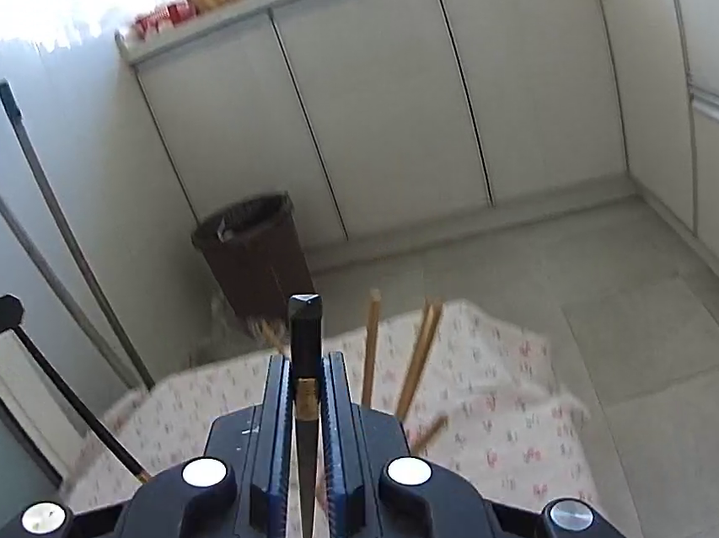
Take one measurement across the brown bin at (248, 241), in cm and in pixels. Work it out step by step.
True span ≈ 21.5 cm
Edges: (212, 273), (301, 250)
Apparent span = sqrt((301 - 212)^2 + (273 - 250)^2) = 92 px
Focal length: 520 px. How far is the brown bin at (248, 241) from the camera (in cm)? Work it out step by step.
Depth = focal length * true span / apparent span = 520 * 21.5 / 92 = 121.5 cm
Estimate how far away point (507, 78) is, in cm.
114.4
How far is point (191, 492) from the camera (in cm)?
7.1
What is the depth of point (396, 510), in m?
0.07
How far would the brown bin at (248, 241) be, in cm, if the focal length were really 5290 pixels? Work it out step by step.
Depth = focal length * true span / apparent span = 5290 * 21.5 / 92 = 1236.2 cm
